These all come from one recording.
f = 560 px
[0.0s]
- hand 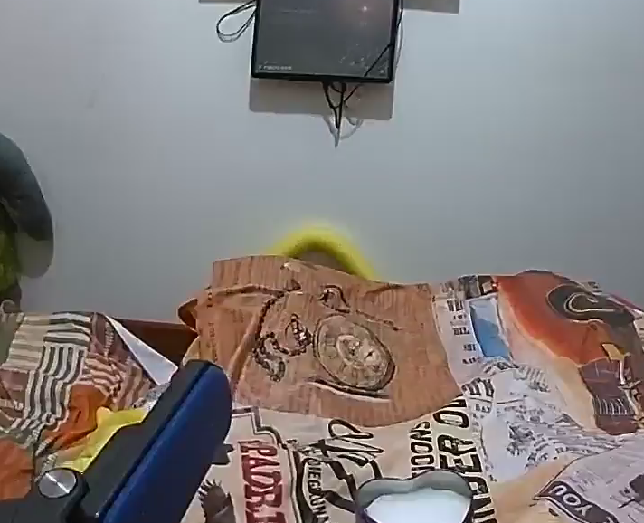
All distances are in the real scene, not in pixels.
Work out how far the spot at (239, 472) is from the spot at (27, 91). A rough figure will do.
157 cm.
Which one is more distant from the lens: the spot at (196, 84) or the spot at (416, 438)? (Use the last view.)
The spot at (196, 84).
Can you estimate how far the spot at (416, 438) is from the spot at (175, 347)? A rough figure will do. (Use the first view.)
67 cm.
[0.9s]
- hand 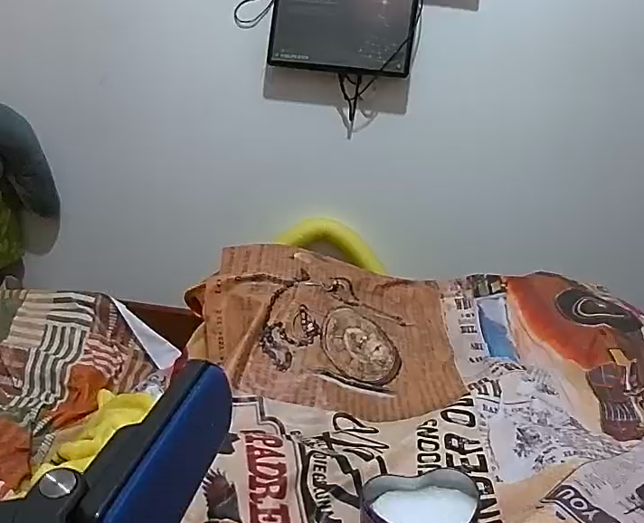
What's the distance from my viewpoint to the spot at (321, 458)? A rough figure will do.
51 cm.
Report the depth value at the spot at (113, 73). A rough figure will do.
155 cm.
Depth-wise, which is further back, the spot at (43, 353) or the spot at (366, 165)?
The spot at (366, 165).
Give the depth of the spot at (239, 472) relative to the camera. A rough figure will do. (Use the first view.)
49 cm.
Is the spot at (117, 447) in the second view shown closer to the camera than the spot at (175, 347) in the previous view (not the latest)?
Yes.
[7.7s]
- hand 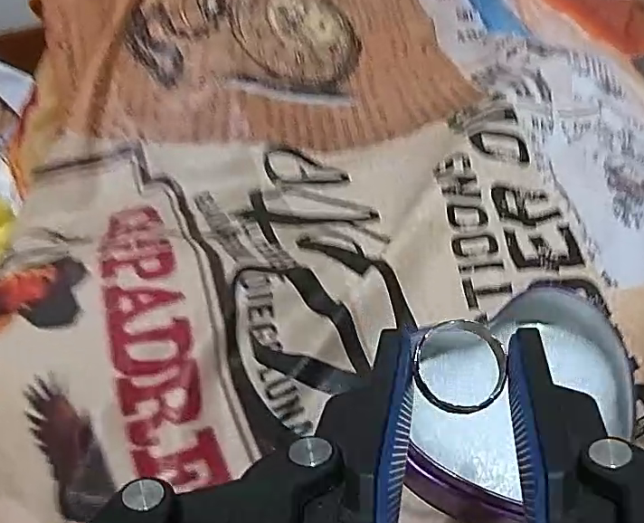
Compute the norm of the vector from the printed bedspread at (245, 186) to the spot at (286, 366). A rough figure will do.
19 cm.
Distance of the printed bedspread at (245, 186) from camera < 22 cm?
No.
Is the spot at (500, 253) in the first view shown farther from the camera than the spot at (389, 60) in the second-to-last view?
Yes.
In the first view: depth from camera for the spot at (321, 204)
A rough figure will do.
162 cm.
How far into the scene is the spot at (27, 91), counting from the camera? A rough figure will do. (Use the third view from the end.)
157 cm.
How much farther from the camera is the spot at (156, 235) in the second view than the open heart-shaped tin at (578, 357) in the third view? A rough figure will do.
149 cm.
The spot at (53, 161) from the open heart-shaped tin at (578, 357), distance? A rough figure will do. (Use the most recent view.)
36 cm.
